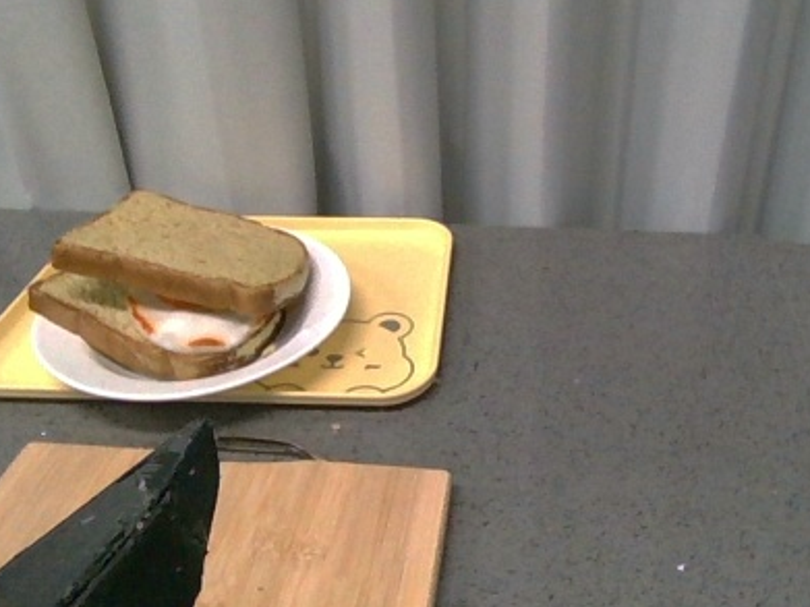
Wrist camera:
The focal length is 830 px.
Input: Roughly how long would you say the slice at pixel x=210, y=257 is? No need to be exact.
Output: 0.15 m.
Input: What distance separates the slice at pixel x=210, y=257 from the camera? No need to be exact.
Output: 0.51 m.
